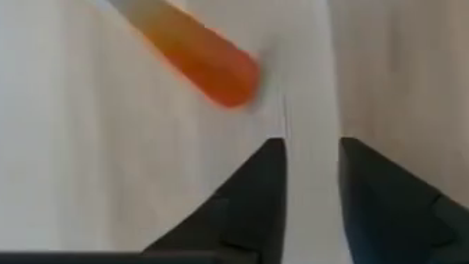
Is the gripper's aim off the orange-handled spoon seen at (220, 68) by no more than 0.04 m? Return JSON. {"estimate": true}
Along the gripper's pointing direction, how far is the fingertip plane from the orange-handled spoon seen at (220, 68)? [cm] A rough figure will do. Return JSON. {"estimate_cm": 2}
